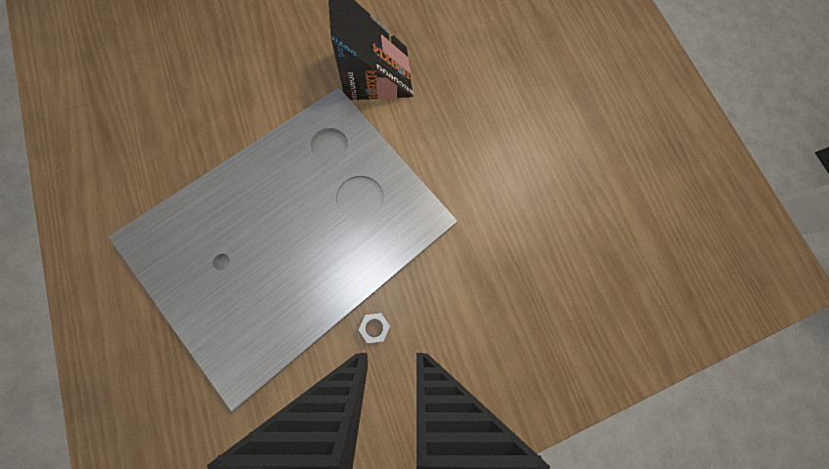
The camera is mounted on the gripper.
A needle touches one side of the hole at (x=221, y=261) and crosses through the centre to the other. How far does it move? approx. 12 mm
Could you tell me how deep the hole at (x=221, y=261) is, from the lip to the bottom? approx. 6 mm
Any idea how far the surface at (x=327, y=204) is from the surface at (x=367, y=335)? approx. 100 mm
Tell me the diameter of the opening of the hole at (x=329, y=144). approx. 29 mm
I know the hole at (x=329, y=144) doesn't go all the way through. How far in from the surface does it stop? approx. 5 mm
